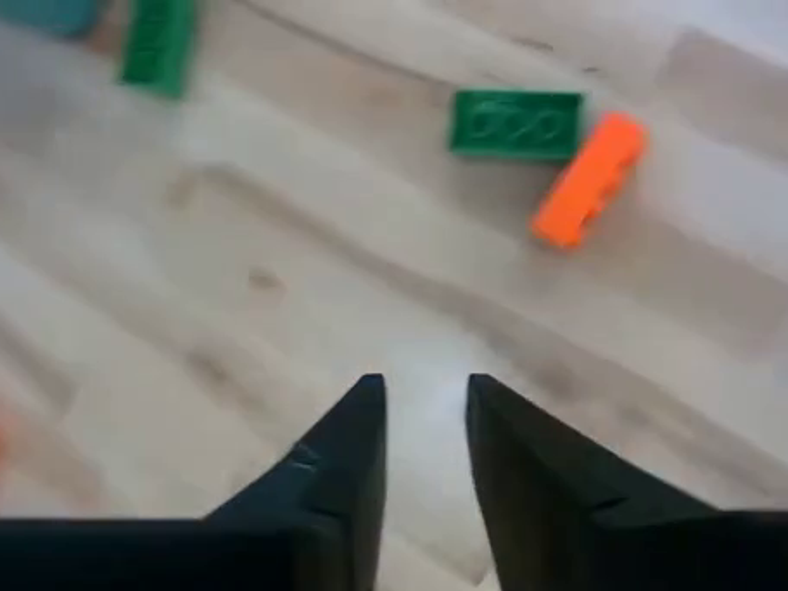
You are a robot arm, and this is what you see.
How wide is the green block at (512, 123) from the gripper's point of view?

Around 3.3cm across.

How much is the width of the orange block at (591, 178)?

About 2.5cm across.

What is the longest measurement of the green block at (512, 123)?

6.1cm or so.

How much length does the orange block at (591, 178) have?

I'd say 6.5cm.

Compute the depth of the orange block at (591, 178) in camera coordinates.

Around 25.9cm.

